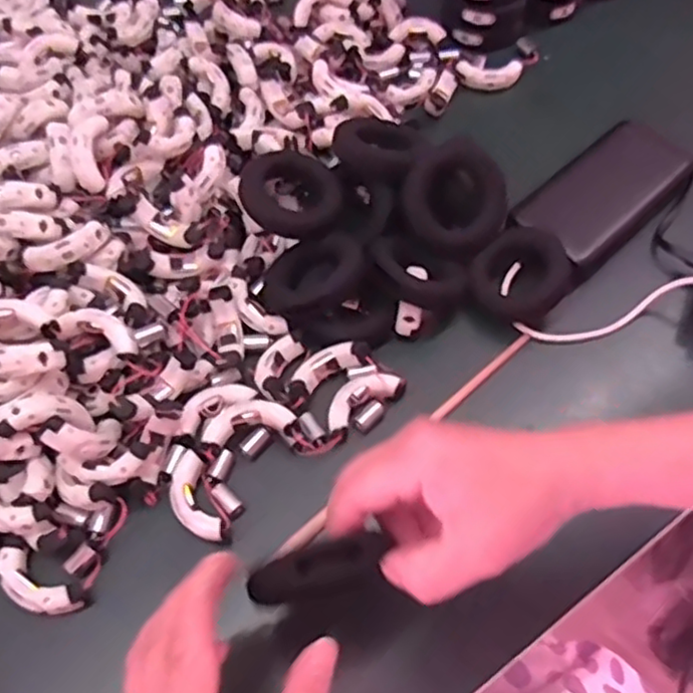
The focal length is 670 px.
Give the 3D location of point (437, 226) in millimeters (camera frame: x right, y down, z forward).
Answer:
(64, -84, 479)

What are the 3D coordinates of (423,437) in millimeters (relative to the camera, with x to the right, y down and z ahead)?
(33, 39, 284)

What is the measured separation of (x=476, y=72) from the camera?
60.4cm

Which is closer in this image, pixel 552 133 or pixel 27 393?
pixel 27 393

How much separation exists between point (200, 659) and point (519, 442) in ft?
0.51

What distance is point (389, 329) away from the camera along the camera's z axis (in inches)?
18.25

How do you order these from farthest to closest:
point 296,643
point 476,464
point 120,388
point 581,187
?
point 581,187 > point 120,388 > point 296,643 > point 476,464

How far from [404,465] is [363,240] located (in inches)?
8.89

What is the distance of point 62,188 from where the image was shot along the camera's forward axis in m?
0.48

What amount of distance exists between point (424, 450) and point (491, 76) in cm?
43.7

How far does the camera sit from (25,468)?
1.274 ft

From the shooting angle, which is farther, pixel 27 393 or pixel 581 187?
pixel 581 187

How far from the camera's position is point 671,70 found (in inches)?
28.83

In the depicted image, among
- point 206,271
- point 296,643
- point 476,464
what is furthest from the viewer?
point 206,271

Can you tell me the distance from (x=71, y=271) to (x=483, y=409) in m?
0.28

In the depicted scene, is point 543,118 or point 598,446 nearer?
point 598,446

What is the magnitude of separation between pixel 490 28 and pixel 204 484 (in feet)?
1.58

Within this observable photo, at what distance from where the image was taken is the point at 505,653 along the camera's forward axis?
0.38 m

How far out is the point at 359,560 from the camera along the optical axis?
0.29 meters

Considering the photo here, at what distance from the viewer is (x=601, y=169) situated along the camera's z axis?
0.53 meters

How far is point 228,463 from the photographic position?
40.9 centimetres

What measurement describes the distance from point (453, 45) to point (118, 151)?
331mm

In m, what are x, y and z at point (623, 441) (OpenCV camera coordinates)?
(0.122, 0.042, 0.291)
